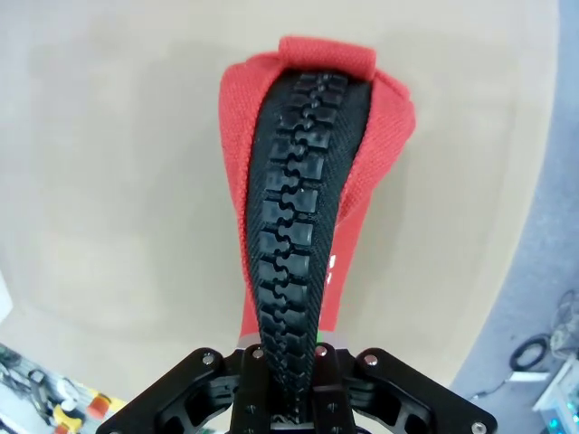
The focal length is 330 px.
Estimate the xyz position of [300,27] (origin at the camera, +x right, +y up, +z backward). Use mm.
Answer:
(6, 109, -161)

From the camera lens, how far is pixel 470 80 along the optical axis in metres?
0.159

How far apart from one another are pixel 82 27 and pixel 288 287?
0.231m

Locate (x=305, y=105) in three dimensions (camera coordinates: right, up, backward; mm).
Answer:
(4, 28, -75)

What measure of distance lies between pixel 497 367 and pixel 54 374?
1875 millimetres

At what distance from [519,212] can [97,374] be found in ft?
1.527

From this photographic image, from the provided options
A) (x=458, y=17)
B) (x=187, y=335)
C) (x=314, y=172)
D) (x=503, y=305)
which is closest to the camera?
(x=314, y=172)

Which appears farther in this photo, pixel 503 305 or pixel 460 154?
pixel 503 305

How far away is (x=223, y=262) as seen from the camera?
0.232 meters

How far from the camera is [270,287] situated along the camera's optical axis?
78mm

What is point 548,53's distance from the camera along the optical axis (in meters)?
0.140

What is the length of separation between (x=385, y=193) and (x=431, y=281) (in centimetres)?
7.6

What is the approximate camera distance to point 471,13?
0.466 feet

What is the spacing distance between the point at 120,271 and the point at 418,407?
0.813ft

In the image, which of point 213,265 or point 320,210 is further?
point 213,265

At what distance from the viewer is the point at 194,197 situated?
0.700 ft

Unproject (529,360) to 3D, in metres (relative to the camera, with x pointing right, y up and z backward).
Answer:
(1.297, -0.742, -1.328)

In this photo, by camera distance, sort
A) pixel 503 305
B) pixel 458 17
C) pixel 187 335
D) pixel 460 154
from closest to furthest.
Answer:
pixel 458 17
pixel 460 154
pixel 187 335
pixel 503 305

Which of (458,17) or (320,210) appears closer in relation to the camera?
(320,210)

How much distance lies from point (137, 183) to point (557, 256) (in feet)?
5.090

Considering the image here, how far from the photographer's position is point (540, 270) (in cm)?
112.4

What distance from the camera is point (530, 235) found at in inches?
42.22

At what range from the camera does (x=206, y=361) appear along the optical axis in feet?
0.330
